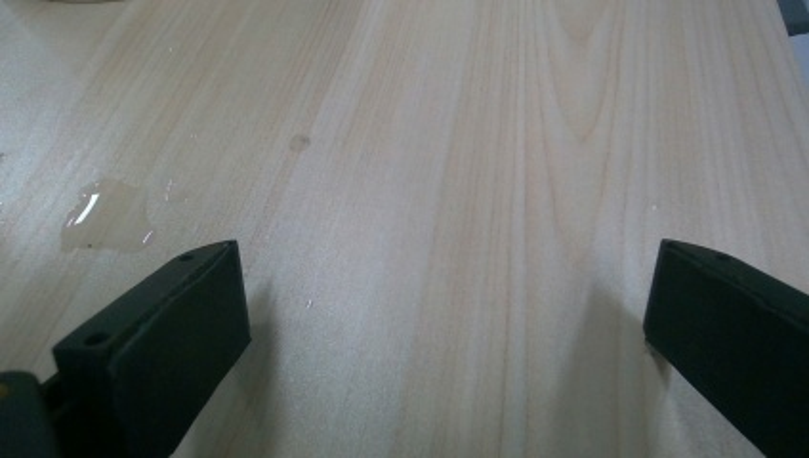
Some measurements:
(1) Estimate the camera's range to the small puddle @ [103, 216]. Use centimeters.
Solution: roughly 10.9cm
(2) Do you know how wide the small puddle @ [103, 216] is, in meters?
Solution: roughly 0.020m
